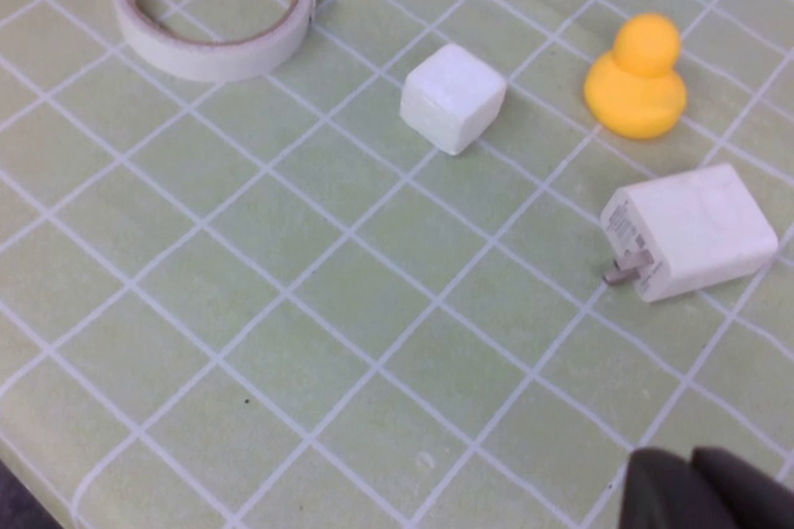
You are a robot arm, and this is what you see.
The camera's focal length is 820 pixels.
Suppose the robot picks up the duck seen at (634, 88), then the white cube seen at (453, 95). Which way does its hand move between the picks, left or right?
left

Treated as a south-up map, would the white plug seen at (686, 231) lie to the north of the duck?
yes

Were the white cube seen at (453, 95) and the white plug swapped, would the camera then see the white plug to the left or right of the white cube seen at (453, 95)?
left

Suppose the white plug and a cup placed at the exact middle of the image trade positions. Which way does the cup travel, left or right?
right

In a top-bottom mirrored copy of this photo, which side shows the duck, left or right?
right

